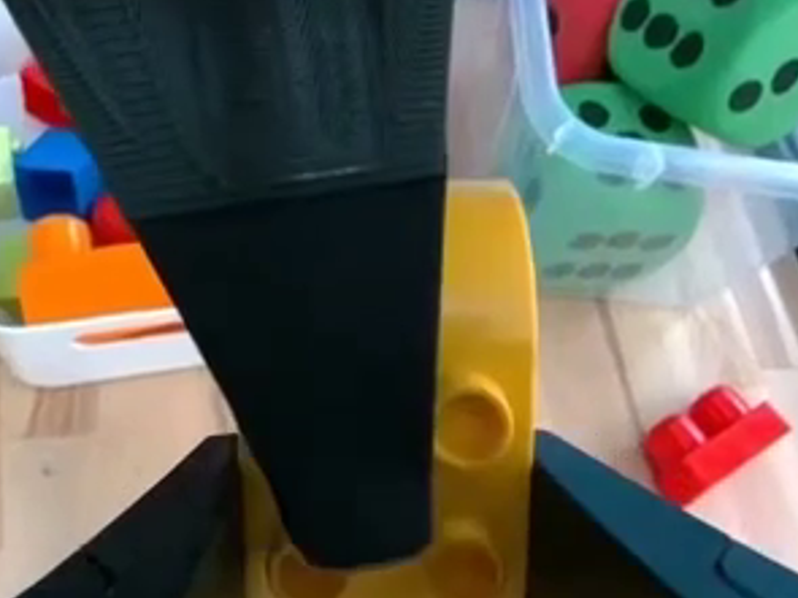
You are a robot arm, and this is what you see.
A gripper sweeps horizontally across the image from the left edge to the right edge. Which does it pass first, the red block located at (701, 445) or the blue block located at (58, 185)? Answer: the blue block
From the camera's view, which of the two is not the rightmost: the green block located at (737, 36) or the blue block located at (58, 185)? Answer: the blue block
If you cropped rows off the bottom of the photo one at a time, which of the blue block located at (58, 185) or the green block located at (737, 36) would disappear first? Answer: the blue block
